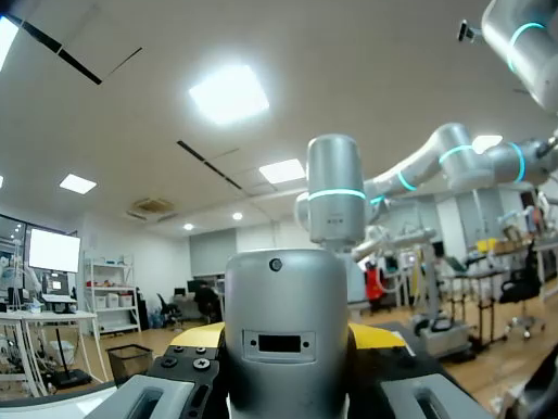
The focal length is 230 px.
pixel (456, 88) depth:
1.77 m
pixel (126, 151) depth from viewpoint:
2.44 m
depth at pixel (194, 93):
1.80 m
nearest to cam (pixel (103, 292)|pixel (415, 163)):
Pixel (415, 163)
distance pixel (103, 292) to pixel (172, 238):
2.52 m
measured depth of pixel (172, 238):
5.69 m
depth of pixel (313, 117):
2.47 m
